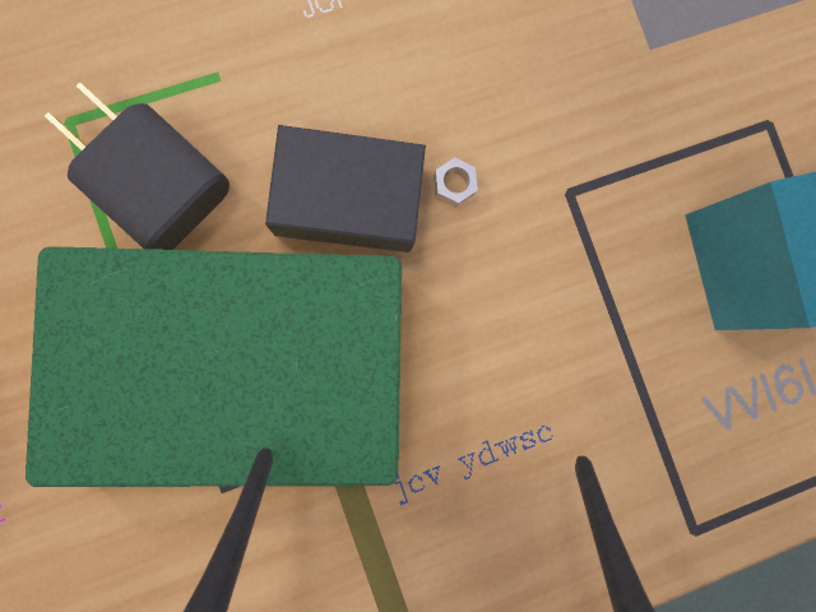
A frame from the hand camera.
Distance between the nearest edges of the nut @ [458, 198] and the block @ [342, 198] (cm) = 0.5
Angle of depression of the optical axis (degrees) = 84
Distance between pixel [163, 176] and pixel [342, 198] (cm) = 5.1
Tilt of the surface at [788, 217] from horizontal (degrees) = 1
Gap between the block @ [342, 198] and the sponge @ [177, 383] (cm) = 0.6
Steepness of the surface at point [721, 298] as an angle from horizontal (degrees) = 90
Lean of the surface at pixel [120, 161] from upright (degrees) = 90
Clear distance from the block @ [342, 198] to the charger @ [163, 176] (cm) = 1.5
